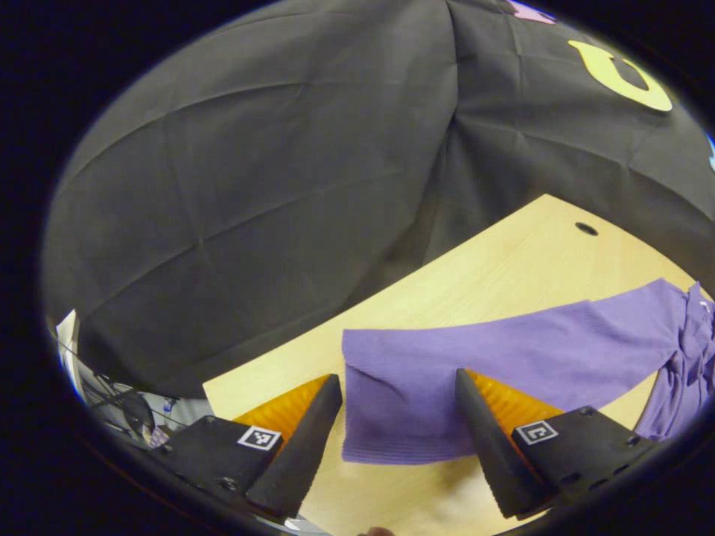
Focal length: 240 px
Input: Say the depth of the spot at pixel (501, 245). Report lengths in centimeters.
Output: 31.5 centimeters.
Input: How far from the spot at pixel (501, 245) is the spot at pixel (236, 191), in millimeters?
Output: 624 millimeters.
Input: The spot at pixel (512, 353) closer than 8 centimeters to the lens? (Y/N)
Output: N.
